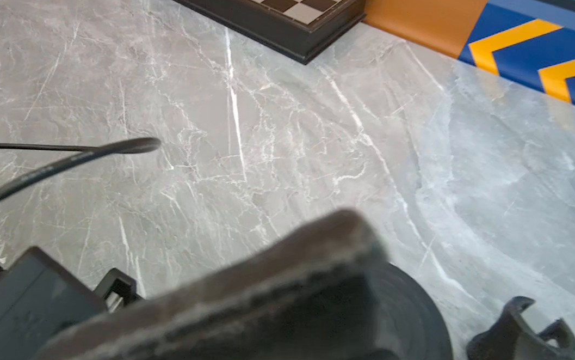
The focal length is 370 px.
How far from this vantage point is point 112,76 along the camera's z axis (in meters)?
0.404

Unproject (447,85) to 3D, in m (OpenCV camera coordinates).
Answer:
(0.181, -0.101, 0.471)

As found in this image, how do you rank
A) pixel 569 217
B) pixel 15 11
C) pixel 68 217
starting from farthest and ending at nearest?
1. pixel 15 11
2. pixel 569 217
3. pixel 68 217

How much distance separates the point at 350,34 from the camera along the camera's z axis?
20.58 inches

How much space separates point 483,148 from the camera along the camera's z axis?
0.406 metres

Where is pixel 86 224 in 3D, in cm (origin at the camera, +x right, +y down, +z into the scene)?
(-16.7, 3.4, 27.8)

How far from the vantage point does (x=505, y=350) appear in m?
0.232

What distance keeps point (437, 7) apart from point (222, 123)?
0.333 m

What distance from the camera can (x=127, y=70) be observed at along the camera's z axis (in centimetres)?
41.5

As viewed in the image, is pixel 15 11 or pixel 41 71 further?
pixel 15 11

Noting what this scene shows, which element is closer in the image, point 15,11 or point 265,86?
point 265,86

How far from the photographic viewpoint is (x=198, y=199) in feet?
1.024

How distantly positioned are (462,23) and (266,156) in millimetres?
333

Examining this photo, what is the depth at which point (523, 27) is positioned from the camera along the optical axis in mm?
493

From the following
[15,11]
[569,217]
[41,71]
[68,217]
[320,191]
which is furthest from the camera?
[15,11]

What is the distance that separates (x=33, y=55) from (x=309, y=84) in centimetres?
33.4

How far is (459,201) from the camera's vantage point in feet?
1.167

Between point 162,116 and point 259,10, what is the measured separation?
0.186 meters

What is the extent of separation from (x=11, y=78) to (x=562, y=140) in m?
0.599

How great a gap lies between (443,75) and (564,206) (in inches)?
7.48

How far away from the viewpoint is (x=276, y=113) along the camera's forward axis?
39.9 centimetres

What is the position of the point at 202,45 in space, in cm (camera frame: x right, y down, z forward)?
(-11.2, -15.8, 46.5)

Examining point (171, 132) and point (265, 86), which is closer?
point (171, 132)
